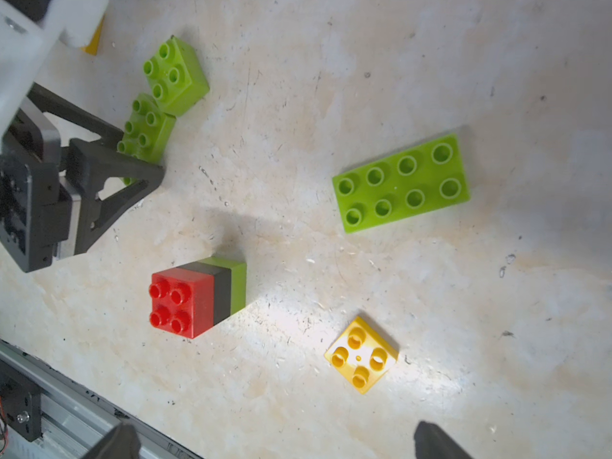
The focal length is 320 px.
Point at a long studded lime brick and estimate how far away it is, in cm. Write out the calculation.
Pixel: (413, 183)
Opposite edges: (392, 155), (410, 216)
Size in the image = √((410 − 392)² + (216 − 155)²) = 64 px
Real size ≈ 3.1 cm
Distance = focal length × real size / size in the image = 320 × 3.1 / 64 = 15.5 cm
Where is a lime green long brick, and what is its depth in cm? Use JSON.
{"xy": [240, 270], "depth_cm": 22.3}
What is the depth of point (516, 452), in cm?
17.2
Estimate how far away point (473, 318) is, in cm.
17.1
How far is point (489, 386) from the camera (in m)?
0.17
